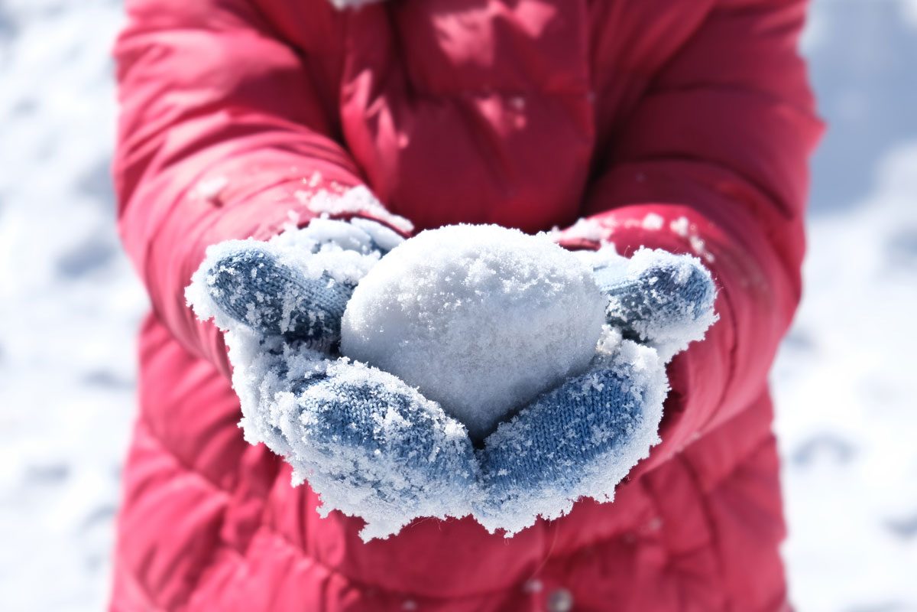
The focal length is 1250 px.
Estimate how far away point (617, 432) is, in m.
0.43
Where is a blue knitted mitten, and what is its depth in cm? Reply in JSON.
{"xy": [325, 387], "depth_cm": 42.4}
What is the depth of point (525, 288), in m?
0.45
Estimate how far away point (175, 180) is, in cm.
56.9
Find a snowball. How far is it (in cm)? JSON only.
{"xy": [477, 318], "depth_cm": 44.4}
